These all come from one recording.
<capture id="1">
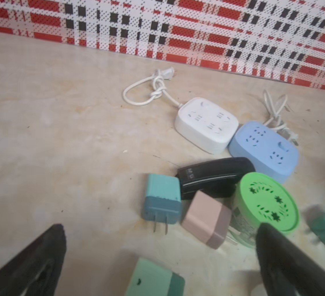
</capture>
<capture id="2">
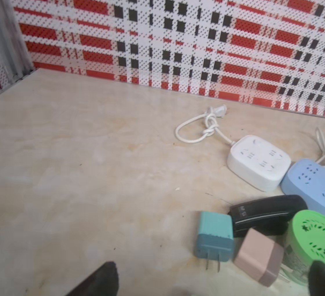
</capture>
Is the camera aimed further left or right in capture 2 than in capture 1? Left.
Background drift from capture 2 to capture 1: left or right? Left.
